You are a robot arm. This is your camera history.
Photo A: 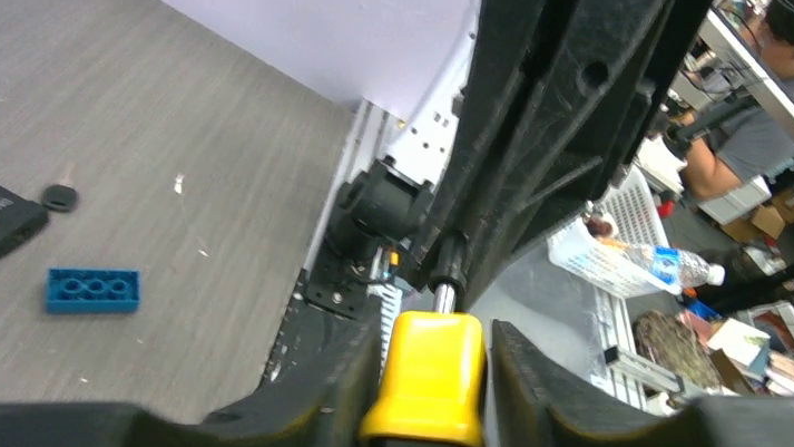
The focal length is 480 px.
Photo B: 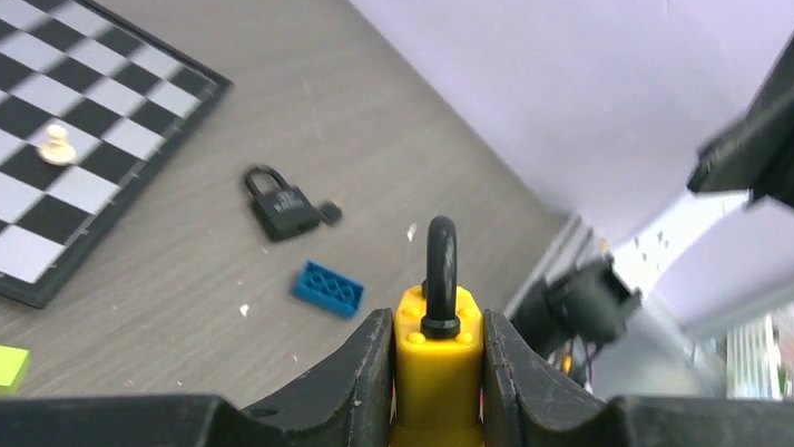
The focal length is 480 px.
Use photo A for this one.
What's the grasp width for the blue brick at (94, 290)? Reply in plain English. Best guess: 4 cm.
